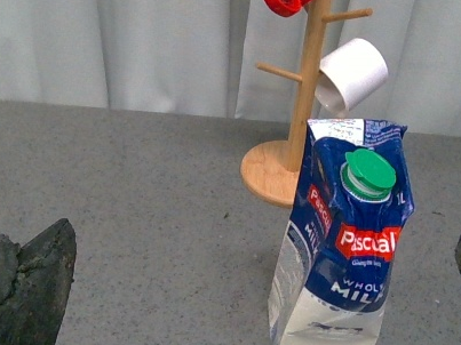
Which is further off, the cup near (354, 71) or the milk carton near (354, 203)?
cup

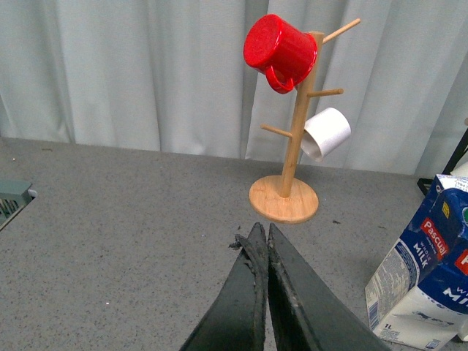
Which is further off, the red mug near (281, 51) or the milk carton near (417, 292)?
red mug

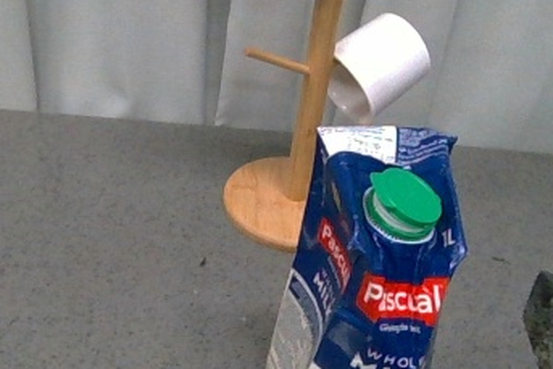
Which is further off, the green cap near (403, 205) or the cup near (384, 58)?
cup

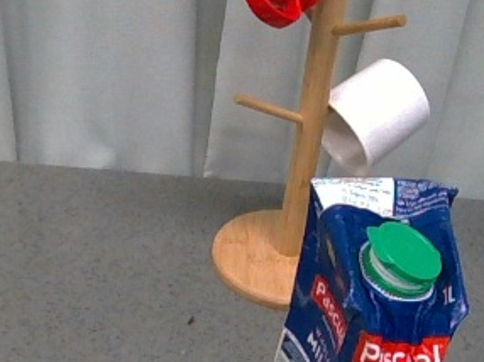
Which is further off, the cup near (378, 107) or the green cap near (401, 259)?
cup

